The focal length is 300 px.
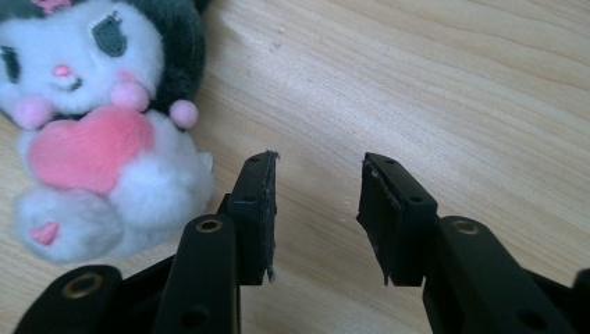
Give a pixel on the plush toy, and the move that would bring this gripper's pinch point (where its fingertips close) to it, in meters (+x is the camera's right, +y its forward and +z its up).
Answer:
[98,139], offset (-0.061, -0.032, 0.014)

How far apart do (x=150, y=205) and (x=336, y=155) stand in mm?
82

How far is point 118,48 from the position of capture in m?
0.091

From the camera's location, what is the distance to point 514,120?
14.8cm

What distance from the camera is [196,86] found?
0.113 meters

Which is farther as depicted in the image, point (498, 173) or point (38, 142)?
point (498, 173)

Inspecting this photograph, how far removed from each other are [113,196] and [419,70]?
0.140 meters

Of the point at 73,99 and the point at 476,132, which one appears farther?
the point at 476,132

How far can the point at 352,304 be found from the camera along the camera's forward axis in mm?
130

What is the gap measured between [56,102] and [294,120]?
0.086 metres

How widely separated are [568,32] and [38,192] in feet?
0.775

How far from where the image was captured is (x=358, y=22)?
0.148m

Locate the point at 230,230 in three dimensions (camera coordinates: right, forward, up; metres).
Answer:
(-0.014, 0.068, -0.014)

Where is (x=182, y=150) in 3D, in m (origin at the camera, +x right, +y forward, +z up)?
(-0.035, 0.095, 0.005)

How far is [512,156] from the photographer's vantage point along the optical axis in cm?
14.5

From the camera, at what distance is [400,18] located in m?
0.150

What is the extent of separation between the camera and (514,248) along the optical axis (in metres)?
0.140

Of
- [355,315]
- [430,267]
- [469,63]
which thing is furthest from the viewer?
[469,63]
